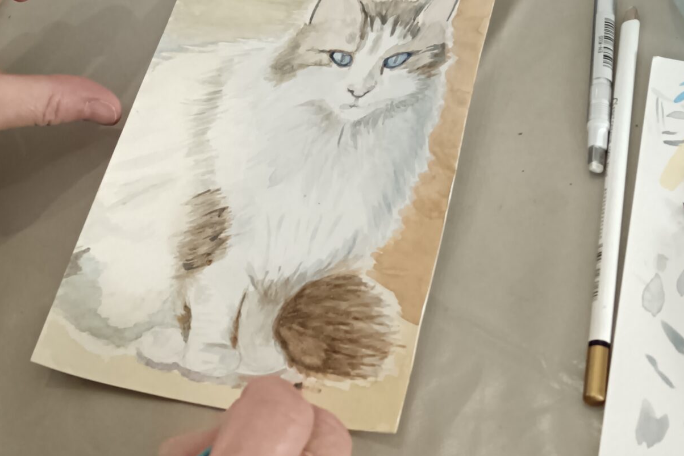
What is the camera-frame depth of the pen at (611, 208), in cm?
41.8
